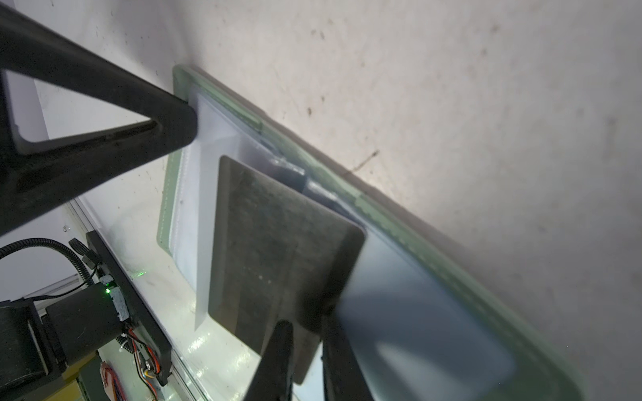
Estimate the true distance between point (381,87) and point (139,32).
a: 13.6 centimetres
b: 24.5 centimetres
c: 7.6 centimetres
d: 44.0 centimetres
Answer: a
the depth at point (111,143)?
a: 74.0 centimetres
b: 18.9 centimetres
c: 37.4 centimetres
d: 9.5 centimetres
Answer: d
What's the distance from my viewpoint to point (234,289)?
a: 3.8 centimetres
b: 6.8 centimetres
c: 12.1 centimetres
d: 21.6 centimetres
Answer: c
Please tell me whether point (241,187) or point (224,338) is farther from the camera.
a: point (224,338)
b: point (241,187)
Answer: a
